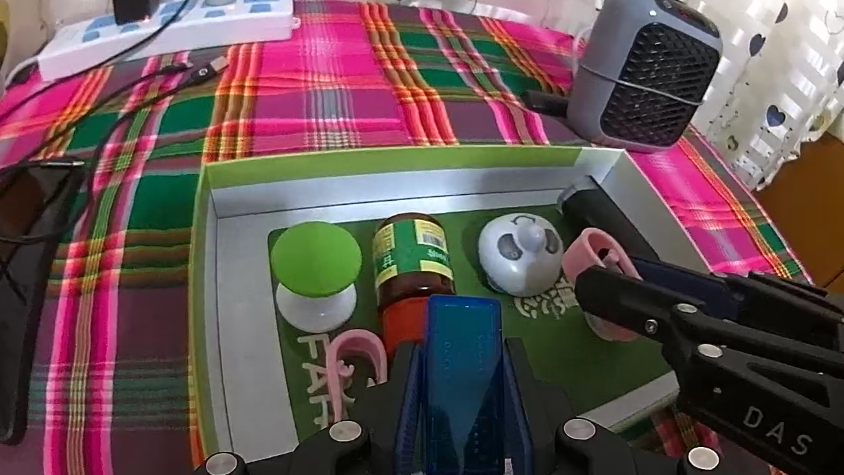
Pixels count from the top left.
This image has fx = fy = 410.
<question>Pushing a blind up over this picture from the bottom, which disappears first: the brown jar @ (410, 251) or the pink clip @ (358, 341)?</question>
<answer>the pink clip</answer>
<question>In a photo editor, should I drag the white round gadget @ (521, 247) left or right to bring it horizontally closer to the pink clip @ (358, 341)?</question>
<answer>left</answer>
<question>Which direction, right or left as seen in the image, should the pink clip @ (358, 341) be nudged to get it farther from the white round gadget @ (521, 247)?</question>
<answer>left</answer>
